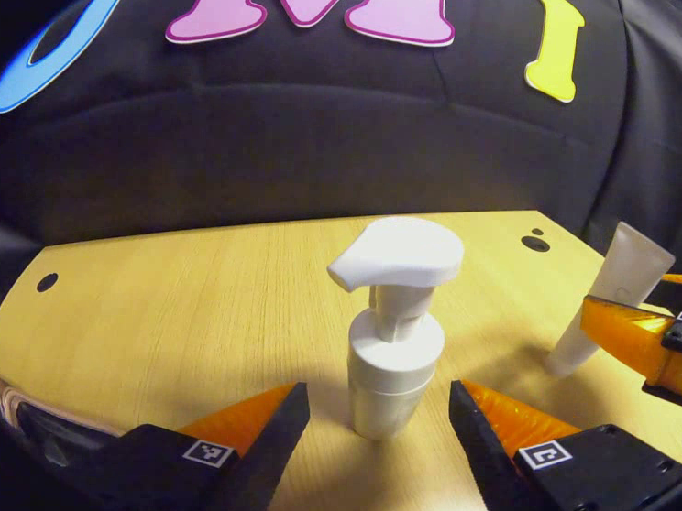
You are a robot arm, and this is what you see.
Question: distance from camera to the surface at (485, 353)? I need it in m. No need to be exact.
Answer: 0.25 metres.

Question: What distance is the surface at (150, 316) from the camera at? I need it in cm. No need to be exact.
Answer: 30 centimetres.

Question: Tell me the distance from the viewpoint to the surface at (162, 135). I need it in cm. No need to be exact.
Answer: 31 centimetres.

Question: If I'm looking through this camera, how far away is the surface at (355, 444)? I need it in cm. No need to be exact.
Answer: 18 centimetres.

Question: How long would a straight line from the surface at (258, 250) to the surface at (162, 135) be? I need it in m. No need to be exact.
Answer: 0.23 metres.

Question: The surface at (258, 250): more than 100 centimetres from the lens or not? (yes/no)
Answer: No.

